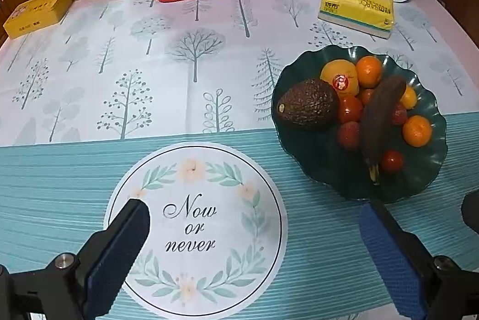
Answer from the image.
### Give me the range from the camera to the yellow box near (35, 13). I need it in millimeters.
471 mm

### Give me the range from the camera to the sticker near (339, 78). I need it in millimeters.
327 mm

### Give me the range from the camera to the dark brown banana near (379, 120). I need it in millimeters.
278 mm

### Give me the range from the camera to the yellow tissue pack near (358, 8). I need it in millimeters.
425 mm

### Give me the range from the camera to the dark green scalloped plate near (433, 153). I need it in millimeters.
298 mm

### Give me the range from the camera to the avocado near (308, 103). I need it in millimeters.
295 mm

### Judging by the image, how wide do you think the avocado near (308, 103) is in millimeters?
68 mm

